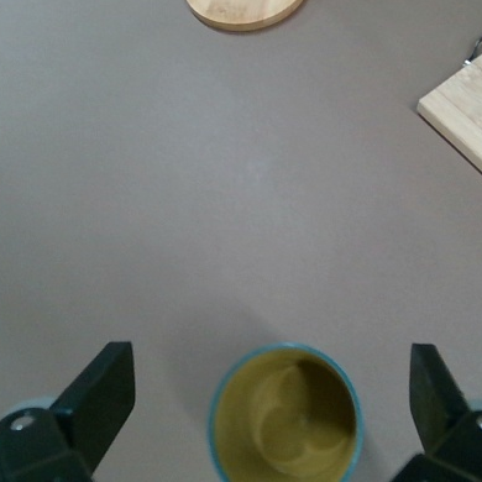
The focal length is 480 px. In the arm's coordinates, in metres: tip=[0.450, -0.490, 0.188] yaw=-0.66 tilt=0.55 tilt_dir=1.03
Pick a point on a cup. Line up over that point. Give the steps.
Cup: at (287, 414)
Spot straight below the gripper: (310, 398)
Gap right in the picture ≈ -0.016 m
Gap up in the picture ≈ -0.010 m
Picture right, in the arm's axes = (cos(yaw), sin(yaw)) = (cos(-0.66), sin(-0.66)) = (0.790, -0.613)
Picture up, in the arm's axes = (-sin(yaw), cos(yaw)) = (0.613, 0.790)
Move = gap right × picture right + gap up × picture up = -0.016 × (0.790, -0.613) + (-0.010) × (0.613, 0.790) = (-0.019, 0.002) m
New position = tip + move = (0.450, -0.490) + (-0.019, 0.002) = (0.431, -0.488) m
Distance to move = √((-0.019)² + 0.002²) = 0.019 m
Lined up already (within 0.02 m)? 0.019 < 0.02, so yes
